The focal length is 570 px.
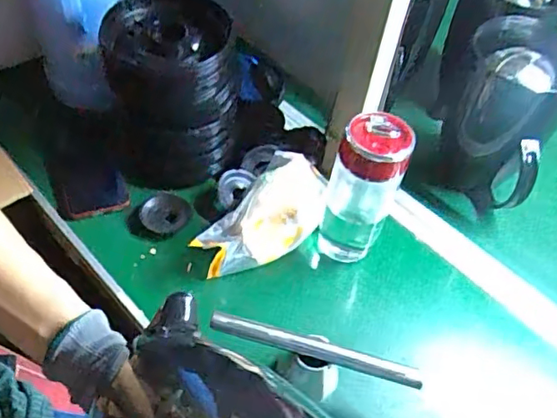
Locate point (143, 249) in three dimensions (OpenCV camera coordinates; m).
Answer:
(-0.158, 0.049, 0.658)

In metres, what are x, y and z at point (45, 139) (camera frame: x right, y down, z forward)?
(-0.373, -0.109, 0.904)

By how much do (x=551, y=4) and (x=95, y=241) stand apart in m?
0.664

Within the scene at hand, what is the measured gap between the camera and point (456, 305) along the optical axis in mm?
653

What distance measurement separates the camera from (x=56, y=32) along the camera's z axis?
756 millimetres

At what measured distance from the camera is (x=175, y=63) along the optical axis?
61.6 centimetres

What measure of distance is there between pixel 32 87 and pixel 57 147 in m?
0.100

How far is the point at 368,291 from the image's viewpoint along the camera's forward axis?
2.167 ft

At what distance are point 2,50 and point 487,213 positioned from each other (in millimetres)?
708

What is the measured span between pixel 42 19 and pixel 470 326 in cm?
64.9

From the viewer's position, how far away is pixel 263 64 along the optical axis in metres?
0.857

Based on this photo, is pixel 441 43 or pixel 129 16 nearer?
pixel 129 16

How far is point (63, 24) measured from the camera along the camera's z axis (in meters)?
0.731

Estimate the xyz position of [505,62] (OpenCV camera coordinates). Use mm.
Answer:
(264, -167, 721)

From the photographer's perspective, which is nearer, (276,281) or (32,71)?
(276,281)

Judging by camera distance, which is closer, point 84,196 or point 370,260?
point 370,260

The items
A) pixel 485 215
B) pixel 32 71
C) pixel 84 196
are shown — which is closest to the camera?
pixel 485 215

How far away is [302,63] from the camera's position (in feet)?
3.042

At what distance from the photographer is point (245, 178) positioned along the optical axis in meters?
0.718

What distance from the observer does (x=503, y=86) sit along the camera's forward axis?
27.46 inches

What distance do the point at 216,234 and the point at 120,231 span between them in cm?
13.1

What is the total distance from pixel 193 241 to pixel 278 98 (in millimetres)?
296

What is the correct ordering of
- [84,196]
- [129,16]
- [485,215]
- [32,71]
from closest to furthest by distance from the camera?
1. [129,16]
2. [485,215]
3. [32,71]
4. [84,196]
